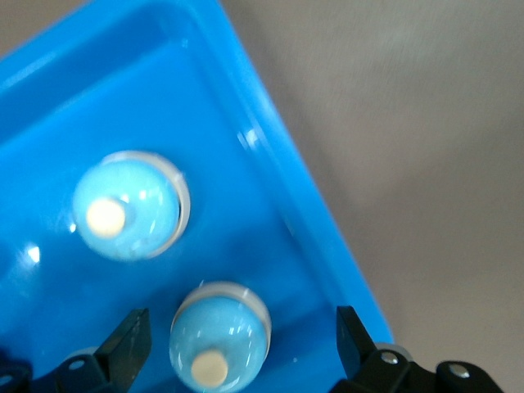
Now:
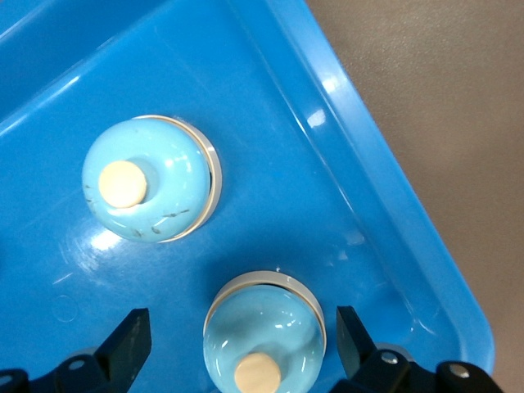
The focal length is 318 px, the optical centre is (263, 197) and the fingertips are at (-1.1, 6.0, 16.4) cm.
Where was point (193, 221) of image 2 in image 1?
[164, 243]
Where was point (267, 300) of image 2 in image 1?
[222, 308]
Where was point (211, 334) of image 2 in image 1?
[176, 334]
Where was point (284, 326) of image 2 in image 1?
[234, 329]
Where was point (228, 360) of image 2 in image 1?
[187, 356]
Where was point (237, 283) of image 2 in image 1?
[200, 292]
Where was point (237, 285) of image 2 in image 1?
[200, 293]
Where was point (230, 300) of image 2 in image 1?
[193, 306]
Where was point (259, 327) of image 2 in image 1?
[213, 330]
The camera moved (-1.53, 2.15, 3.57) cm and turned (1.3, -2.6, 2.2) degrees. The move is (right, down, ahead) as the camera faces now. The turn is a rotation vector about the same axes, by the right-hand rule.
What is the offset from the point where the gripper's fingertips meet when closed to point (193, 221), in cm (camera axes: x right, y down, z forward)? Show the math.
Same point in image 1: (164, 243)
Lens distortion: small
Corrected for the turn = (164, 243) rotated by (-1.3, 2.6, -2.2) degrees = (181, 253)
Disparity in y = 253 - 221 = 32 px
Pixels from centre = 253 - 197 = 56 px
Depth = (focal length * move down - pixels from centre * move ahead) / disparity = (318 * 2.15 - 56 * 3.57) / 32 = (683.7 - 199.92) / 32 = 483.78 / 32 = 15.1 cm
Right of the camera = (x - centre x) * depth / focal length = (193 - 263) * 15.1 / 318 = -3.3 cm
Down from the camera = (y - centre y) * depth / focal length = (221 - 197) * 15.1 / 318 = 1.1 cm
Offset = (right, down, depth) - fingertips = (-3.3, 1.1, 15.1) - (-1.1, 6.0, 16.4) = (-2.2, -4.9, -1.3) cm
Is that point where the fingertips would close? no
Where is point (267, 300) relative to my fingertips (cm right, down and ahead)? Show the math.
Same point in image 1: (222, 308)
Lens distortion: small
Corrected for the turn = (222, 308) rotated by (-1.3, 2.6, -2.2) degrees = (241, 317)
Disparity in x = 241 - 267 = -26 px
Pixels from centre = 241 - 263 = -22 px
Depth = (focal length * move right - pixels from centre * move ahead) / disparity = (318 * (-1.53) - (-22) * 3.57) / (-26) = (-486.54 - (-78.54)) / (-26) = -408 / (-26) = 15.7 cm
Right of the camera = (x - centre x) * depth / focal length = (267 - 263) * 15.7 / 318 = 0.2 cm
Down from the camera = (y - centre y) * depth / focal length = (300 - 197) * 15.7 / 318 = 5.1 cm
Offset = (right, down, depth) - fingertips = (0.2, 5.1, 15.7) - (-1.1, 6.0, 16.4) = (1.3, -0.9, -0.7) cm
Is that point where the fingertips would close? yes
